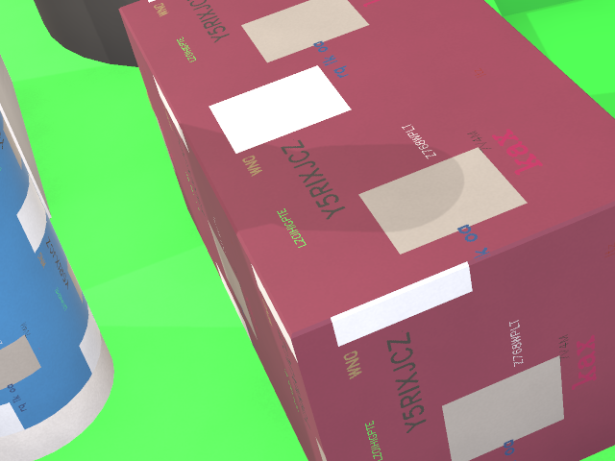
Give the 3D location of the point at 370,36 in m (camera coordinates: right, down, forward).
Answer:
(0.019, -0.059, 0.350)

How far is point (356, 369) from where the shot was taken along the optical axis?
0.905ft

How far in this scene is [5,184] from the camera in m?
0.33

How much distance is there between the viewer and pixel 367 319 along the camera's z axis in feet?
0.88

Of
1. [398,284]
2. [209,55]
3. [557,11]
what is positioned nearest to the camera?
[398,284]

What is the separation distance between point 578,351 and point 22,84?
344mm

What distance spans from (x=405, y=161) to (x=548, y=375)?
68 mm

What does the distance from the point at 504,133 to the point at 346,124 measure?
0.04 meters

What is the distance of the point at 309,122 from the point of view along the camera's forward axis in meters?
0.32

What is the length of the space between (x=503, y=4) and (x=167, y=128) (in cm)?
19.3

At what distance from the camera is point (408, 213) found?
11.23 inches

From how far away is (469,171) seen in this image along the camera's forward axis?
293 mm

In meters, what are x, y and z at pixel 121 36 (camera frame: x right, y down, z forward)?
(-0.087, -0.091, 0.536)

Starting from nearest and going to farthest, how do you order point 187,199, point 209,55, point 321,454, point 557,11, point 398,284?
point 398,284 → point 321,454 → point 209,55 → point 187,199 → point 557,11

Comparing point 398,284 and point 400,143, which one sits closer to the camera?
point 398,284

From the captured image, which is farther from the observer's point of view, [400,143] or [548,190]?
[400,143]

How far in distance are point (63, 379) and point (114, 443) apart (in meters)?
0.03

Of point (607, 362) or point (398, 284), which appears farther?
point (607, 362)

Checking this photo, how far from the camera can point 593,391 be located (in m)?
0.32

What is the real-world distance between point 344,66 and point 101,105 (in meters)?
0.21

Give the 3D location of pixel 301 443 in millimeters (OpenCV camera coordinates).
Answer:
(-2, 66, 351)

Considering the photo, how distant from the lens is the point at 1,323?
0.34 metres

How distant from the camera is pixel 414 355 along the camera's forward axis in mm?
280
